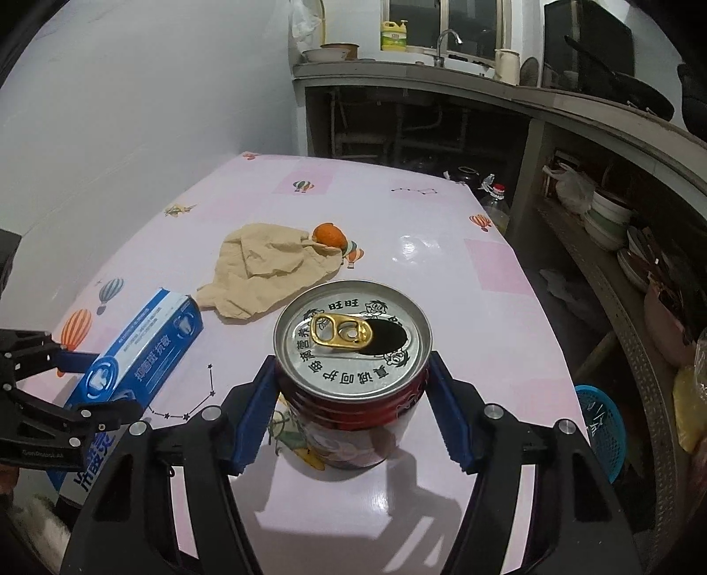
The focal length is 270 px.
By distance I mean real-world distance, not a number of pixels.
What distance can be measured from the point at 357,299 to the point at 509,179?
5.311ft

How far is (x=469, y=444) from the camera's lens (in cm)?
6.1

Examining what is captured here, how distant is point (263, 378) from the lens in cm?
9.3

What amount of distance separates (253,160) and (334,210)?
358mm

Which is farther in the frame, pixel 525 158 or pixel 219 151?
pixel 525 158

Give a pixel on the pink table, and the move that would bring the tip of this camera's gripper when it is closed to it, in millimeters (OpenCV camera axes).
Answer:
[442, 283], offset (89, -44, 127)

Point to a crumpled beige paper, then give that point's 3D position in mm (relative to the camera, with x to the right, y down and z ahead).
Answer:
(265,274), at (-78, -16, 243)

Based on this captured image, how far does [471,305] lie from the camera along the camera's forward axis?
0.767 feet

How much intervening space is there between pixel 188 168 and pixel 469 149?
1.336 m

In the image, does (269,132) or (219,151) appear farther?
(269,132)

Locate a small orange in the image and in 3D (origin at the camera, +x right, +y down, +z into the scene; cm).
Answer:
(329, 235), at (-2.2, -6.1, 29.0)

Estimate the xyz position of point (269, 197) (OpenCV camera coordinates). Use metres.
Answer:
(-0.130, -0.152, 0.408)

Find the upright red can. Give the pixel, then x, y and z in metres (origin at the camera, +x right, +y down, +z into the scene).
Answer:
(354, 385), at (0.001, 0.030, 0.083)

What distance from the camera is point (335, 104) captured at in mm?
1289

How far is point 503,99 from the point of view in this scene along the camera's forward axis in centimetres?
79.0

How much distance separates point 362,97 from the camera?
1.251 meters

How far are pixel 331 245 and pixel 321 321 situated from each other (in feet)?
0.649

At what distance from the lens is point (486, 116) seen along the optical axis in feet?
3.465

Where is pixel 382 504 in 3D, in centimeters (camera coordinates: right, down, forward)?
(1.8, 11.8, 11.7)

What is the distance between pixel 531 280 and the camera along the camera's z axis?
0.986 metres
